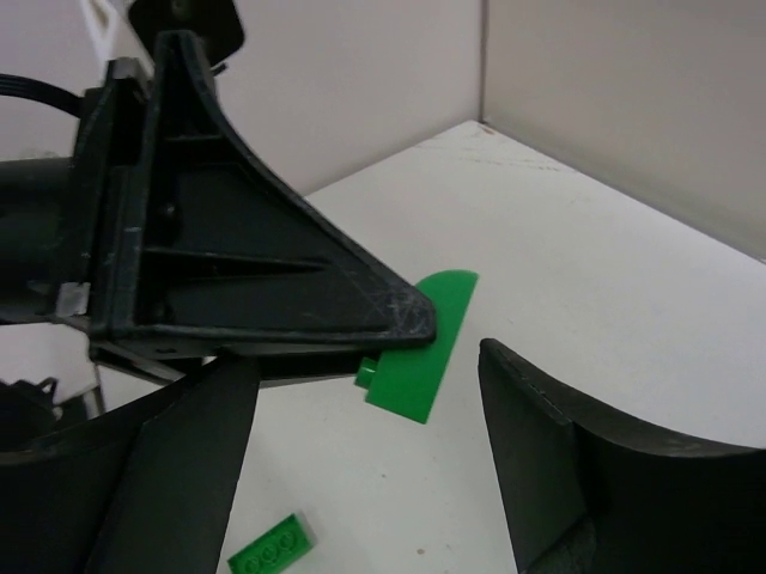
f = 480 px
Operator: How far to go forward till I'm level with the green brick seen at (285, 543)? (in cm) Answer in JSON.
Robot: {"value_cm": 0.8}
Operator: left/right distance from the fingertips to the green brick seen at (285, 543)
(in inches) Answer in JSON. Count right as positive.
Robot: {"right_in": -3.1}
